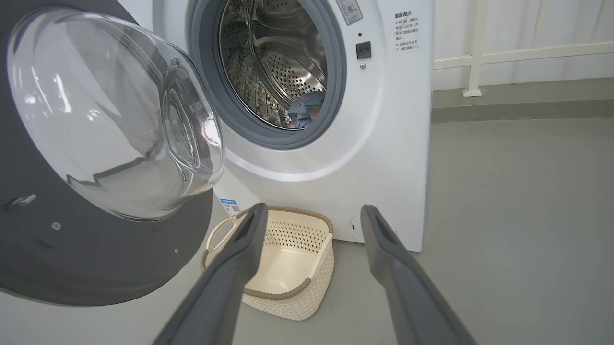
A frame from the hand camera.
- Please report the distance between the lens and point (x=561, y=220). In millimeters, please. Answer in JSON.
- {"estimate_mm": 491}
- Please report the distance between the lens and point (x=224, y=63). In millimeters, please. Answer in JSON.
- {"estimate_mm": 512}
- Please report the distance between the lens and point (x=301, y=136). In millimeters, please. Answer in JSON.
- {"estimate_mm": 469}
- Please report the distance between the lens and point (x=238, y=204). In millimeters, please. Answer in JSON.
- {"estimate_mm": 661}
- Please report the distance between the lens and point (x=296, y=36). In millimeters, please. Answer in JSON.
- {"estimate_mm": 669}
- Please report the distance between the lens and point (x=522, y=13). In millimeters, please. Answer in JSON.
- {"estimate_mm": 792}
